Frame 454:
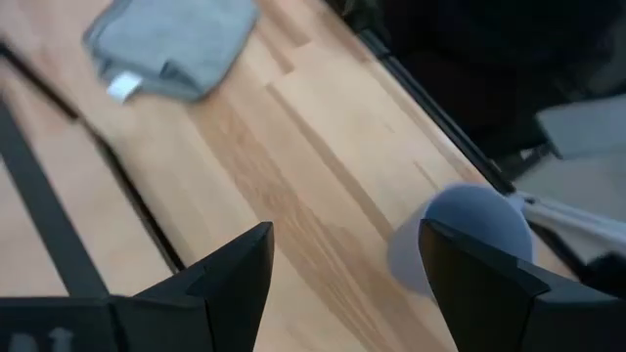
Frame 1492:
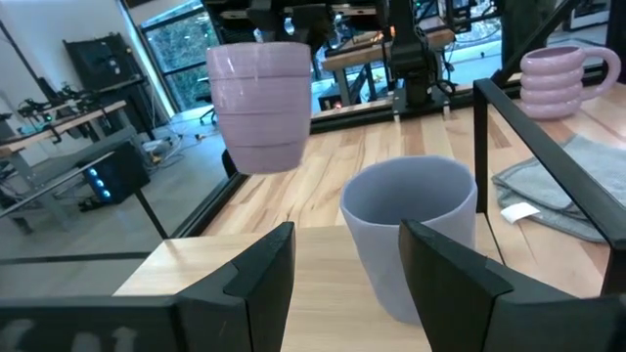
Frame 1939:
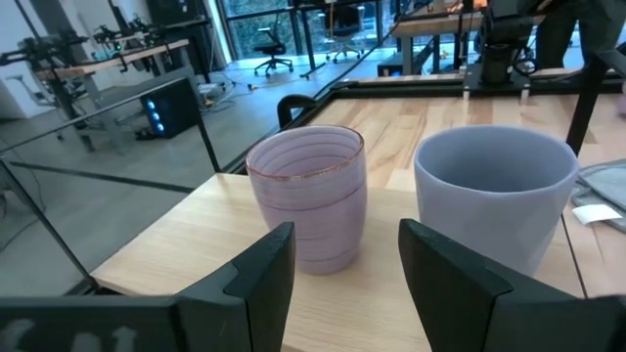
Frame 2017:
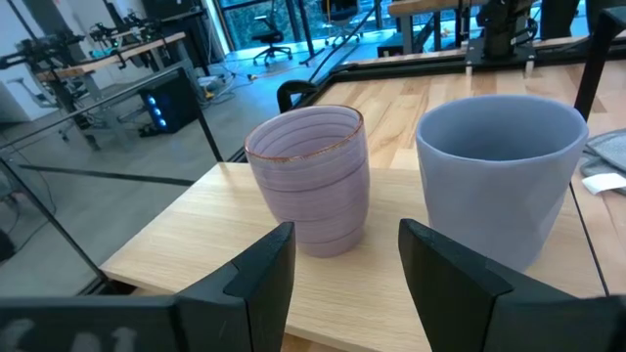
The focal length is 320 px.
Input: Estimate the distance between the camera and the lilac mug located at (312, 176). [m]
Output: 0.202 m
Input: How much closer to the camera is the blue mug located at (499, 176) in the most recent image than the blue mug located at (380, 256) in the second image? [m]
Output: 0.041 m
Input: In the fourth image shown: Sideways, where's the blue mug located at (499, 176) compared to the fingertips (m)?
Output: right 0.083 m
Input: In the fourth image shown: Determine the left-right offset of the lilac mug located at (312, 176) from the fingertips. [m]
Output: left 0.013 m
